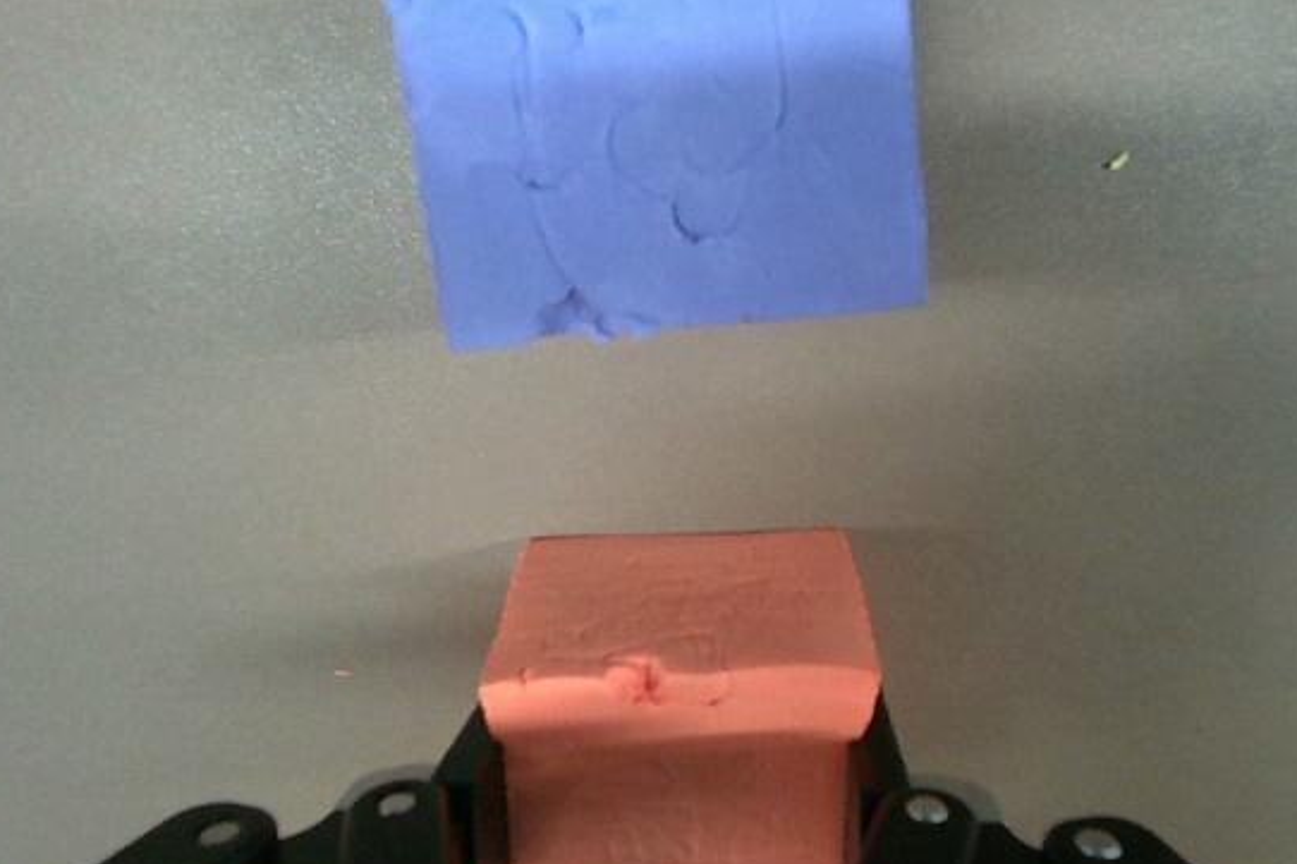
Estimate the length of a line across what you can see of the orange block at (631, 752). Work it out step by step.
Actual size: about 5.0 cm
Edge pixels: (506, 752), (845, 752)
Apparent size = 845 - 506 = 339 px
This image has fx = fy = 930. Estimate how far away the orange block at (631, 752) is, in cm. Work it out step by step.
Distance from the camera = focal length * actual size / apparent size = 930 * 5.0 / 339 = 13.7 cm
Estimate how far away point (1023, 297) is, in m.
0.177
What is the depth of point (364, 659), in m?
0.191
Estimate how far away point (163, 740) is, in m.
0.194
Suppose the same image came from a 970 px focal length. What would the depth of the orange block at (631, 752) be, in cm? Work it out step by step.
Distance from the camera = focal length * actual size / apparent size = 970 * 5.0 / 339 = 14.3 cm
